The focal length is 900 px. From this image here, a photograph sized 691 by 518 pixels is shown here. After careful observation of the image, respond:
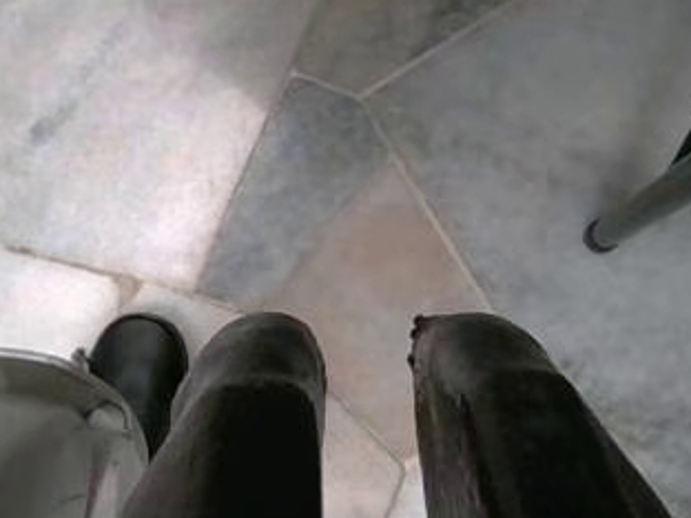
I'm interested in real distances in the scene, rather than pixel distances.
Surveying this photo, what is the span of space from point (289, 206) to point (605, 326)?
26.2 cm

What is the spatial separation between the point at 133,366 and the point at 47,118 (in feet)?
0.614

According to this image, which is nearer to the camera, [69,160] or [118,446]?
[118,446]

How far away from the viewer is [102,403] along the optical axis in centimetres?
33.1

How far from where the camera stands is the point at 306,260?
65.5 cm

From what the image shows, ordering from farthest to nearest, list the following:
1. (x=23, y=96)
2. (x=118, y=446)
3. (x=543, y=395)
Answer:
(x=23, y=96), (x=118, y=446), (x=543, y=395)

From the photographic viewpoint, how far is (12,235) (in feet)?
2.046

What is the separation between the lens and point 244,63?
0.645 metres

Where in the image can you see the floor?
(71, 65)

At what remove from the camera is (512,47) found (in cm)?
67.1

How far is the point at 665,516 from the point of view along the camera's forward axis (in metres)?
0.066

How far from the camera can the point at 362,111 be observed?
65.7cm

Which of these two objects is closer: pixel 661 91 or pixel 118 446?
pixel 118 446

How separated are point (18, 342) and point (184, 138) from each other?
0.616 ft

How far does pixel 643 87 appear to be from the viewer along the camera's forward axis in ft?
2.249

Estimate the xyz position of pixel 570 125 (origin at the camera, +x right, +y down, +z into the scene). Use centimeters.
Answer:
(17.0, -10.2, 67.9)

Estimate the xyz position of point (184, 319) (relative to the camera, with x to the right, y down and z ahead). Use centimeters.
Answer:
(-11.8, 4.4, 64.3)

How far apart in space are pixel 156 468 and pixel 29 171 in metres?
0.598
